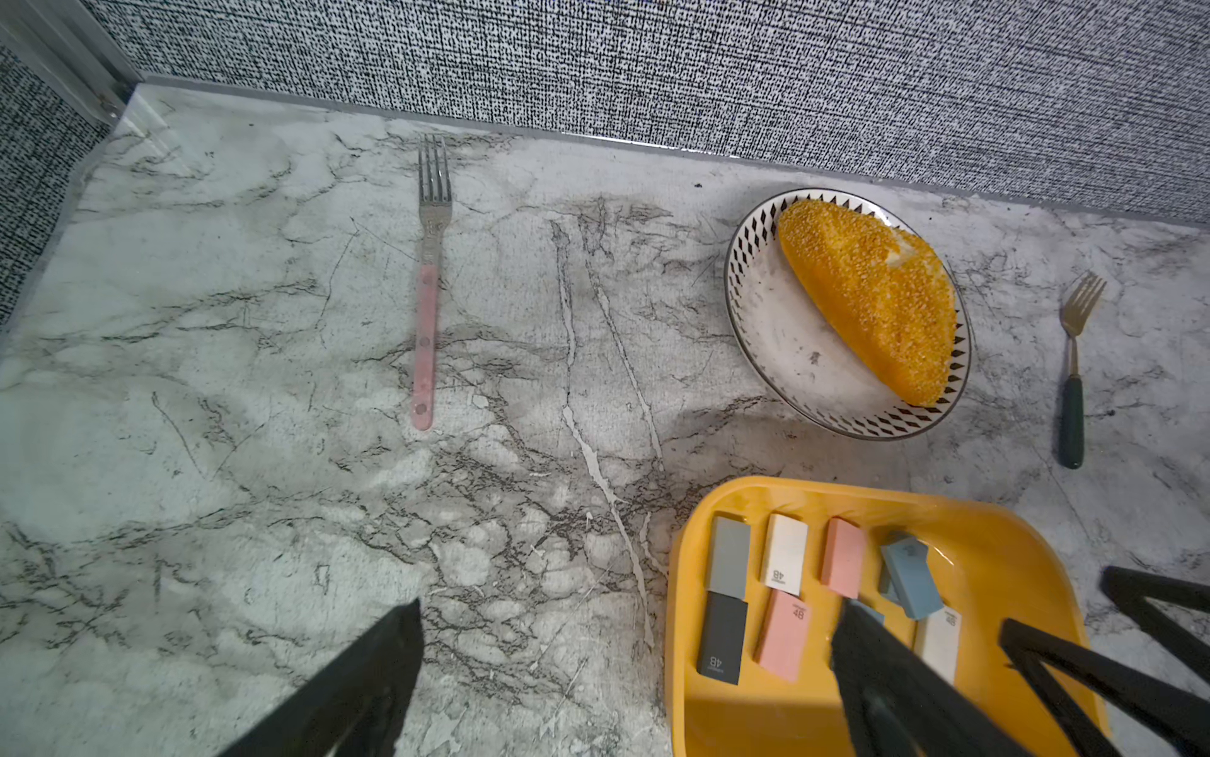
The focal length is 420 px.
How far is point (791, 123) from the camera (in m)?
0.400
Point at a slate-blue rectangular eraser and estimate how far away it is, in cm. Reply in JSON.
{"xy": [905, 556], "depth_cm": 29.0}
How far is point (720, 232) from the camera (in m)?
0.370
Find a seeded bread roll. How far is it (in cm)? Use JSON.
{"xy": [871, 274], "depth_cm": 28.8}
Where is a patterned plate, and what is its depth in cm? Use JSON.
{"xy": [800, 356], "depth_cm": 33.6}
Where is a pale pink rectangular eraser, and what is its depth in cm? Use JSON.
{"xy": [788, 616], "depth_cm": 26.8}
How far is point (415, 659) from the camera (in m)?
0.093
